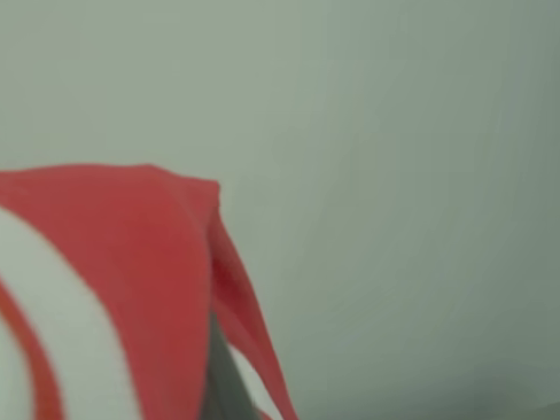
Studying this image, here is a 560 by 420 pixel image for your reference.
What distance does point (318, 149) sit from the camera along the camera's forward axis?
499mm

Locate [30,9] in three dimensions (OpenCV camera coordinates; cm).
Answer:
(-15.1, -12.6, 32.3)

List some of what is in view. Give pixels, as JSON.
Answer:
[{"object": "red jersey", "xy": [107, 248]}]

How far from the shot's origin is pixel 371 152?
1.760 feet

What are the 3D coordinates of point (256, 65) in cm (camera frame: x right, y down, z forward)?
(-1.6, -10.5, 42.0)

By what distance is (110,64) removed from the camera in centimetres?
36.4

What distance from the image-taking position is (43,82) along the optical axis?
1.135 ft

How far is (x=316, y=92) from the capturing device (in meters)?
0.460

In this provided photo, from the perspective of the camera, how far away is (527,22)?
559 mm

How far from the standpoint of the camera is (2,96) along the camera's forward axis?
0.336 m

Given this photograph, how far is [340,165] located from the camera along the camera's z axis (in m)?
0.524
